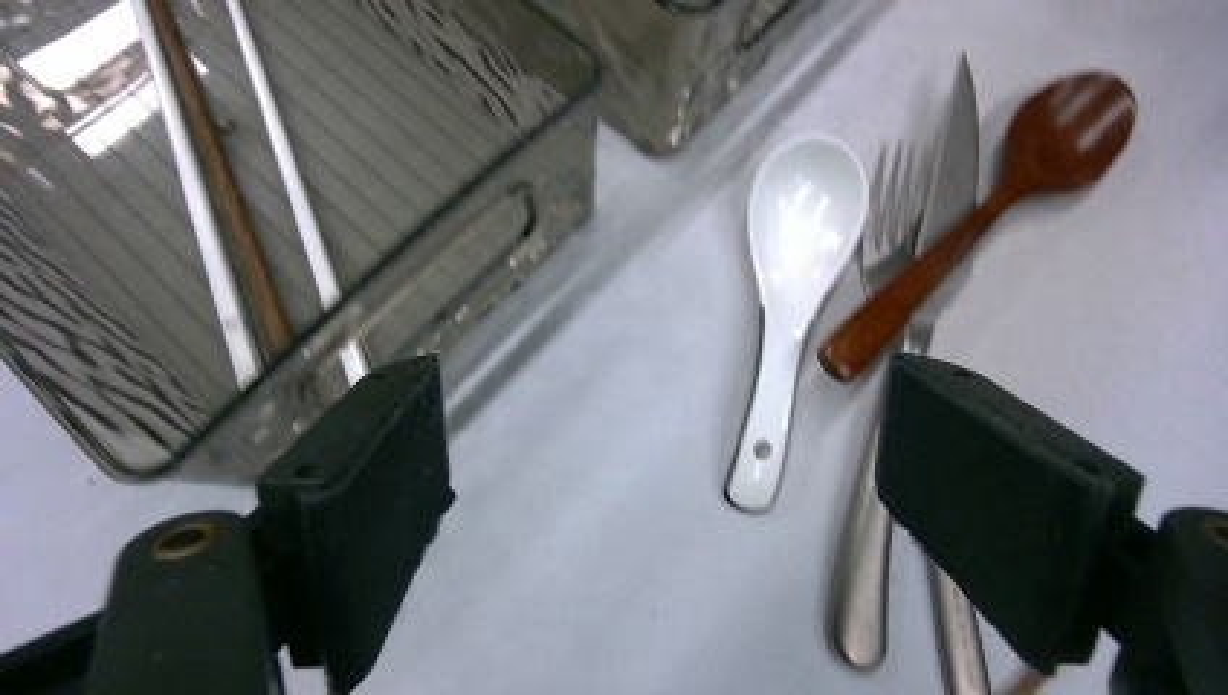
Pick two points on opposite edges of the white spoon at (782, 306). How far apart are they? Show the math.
Physical size ≈ 13.4 cm
Edges: (733, 501), (825, 136)
Apparent size = √((825 − 733)² + (501 − 136)²) = 376 px
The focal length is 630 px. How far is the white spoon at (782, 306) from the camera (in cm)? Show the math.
Distance = focal length × physical size ÷ apparent size = 630 × 13.4 ÷ 376 = 22.5 cm
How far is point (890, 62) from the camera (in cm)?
26.7
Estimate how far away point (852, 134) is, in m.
0.26
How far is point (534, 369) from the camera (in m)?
0.22
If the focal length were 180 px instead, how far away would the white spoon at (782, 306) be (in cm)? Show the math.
Distance = focal length × physical size ÷ apparent size = 180 × 13.4 ÷ 376 = 6.4 cm
